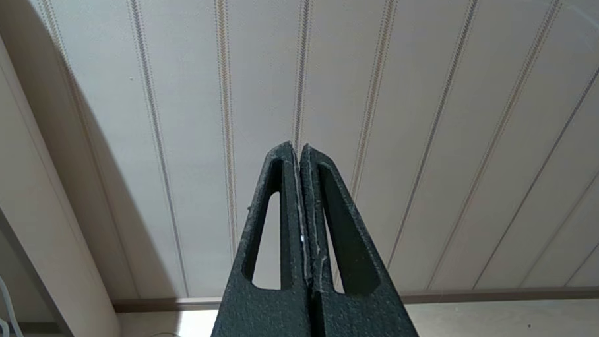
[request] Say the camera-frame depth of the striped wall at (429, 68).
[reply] 650 mm
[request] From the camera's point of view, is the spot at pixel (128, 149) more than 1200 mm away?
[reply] no
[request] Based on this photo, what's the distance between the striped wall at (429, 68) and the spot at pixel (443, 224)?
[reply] 353 mm
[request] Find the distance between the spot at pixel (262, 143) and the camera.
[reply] 747 mm
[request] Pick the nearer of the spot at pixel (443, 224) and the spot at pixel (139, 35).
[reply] the spot at pixel (139, 35)
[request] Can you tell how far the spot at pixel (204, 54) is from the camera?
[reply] 631 mm
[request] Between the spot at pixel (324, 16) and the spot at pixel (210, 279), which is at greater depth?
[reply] the spot at pixel (210, 279)
